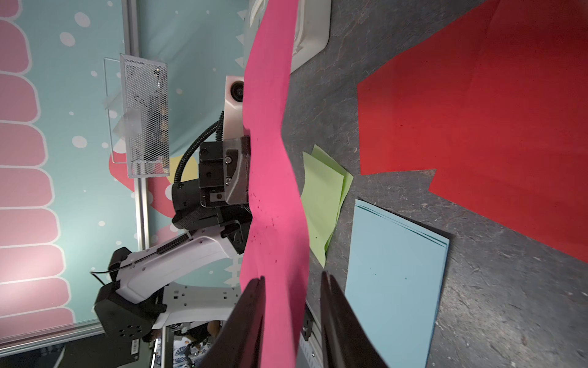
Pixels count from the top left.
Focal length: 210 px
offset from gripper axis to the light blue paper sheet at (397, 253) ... right: 14.8 centimetres and down: 12.7 centimetres
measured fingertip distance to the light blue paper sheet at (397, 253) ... 24.6 centimetres
